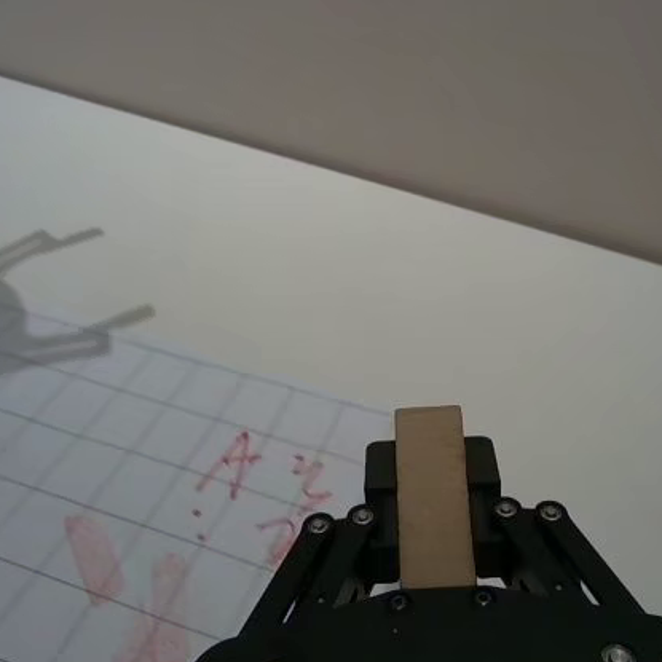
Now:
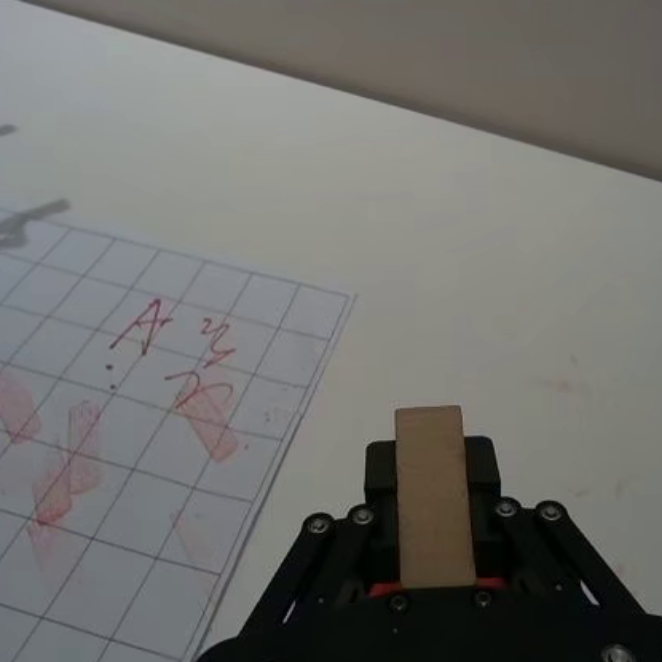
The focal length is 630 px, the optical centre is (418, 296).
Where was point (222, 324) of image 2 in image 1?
[315, 463]
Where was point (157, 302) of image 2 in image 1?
[244, 435]
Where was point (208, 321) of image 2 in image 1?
[299, 459]
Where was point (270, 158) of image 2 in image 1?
[355, 274]
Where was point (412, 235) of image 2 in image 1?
[508, 359]
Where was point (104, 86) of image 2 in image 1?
[186, 198]
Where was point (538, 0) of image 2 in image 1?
[629, 115]
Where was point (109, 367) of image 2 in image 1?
[196, 513]
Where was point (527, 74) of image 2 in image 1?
[614, 186]
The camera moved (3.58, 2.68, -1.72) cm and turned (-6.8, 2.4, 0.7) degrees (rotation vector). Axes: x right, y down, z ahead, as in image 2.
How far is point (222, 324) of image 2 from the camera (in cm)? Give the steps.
Same point in image 1: (315, 463)
Lens distortion: small
Without the rotation = (315, 463) rotated by (6.8, -2.4, -0.7) degrees = (292, 387)
Parallax in x = 292 - 222 = 70 px
Pixels from centre = 292 - 418 = -126 px
Depth = (focal length * move right - pixels from centre * move ahead) / parallax = (630 * 3.58 - (-126) * (-1.72)) / 70 = (2255.4 - 216.72) / 70 = 2038.68 / 70 = 29.1 cm
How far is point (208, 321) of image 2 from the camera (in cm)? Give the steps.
Same point in image 1: (299, 459)
Lens distortion: small
Without the rotation = (299, 459) rotated by (6.8, -2.4, -0.7) degrees = (276, 384)
Parallax in x = 276 - 208 = 68 px
Pixels from centre = 276 - 418 = -142 px
Depth = (focal length * move right - pixels from centre * move ahead) / parallax = (630 * 3.58 - (-142) * (-1.72)) / 68 = (2255.4 - 244.24) / 68 = 2011.16 / 68 = 29.6 cm
